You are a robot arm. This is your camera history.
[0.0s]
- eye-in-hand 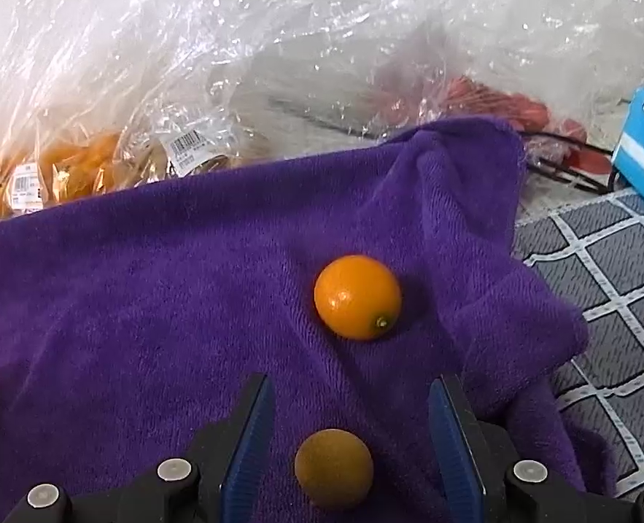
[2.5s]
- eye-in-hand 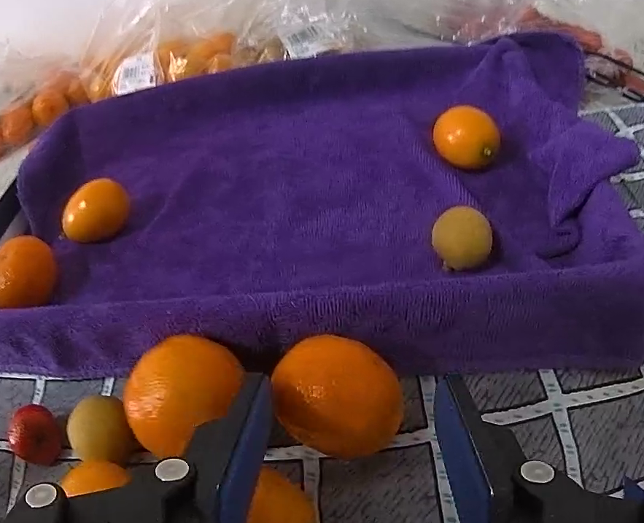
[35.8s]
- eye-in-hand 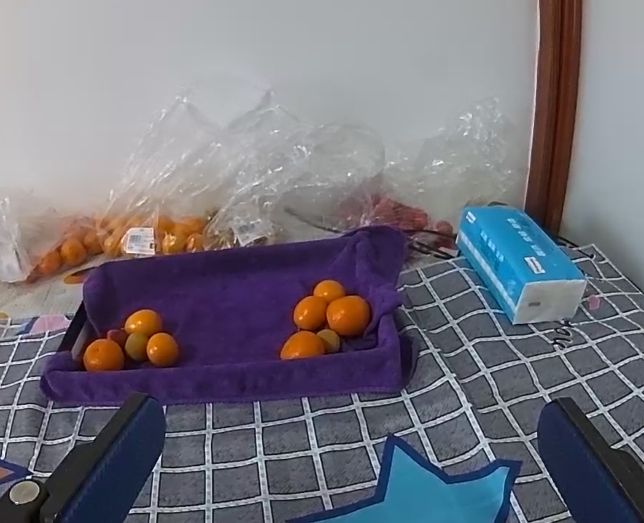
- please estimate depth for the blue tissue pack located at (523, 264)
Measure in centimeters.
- 41.5 cm
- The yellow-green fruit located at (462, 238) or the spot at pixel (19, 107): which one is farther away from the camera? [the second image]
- the spot at pixel (19, 107)
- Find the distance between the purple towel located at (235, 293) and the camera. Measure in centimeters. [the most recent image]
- 51.1 cm
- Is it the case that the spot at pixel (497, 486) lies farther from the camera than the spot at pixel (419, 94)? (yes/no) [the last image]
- no
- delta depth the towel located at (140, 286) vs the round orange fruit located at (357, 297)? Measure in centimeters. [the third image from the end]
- 5.9 cm
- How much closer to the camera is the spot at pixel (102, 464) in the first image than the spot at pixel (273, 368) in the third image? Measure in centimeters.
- 21.7 cm
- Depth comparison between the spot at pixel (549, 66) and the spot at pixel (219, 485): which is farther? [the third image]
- the spot at pixel (549, 66)
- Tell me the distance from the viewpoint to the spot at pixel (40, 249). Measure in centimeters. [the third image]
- 53.6 cm
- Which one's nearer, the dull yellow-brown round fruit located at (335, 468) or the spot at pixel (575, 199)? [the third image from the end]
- the dull yellow-brown round fruit located at (335, 468)
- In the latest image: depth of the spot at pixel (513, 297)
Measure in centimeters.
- 41.5 cm
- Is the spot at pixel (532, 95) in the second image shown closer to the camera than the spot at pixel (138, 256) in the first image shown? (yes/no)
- yes
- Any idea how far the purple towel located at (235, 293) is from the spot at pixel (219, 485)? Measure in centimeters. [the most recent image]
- 24.9 cm
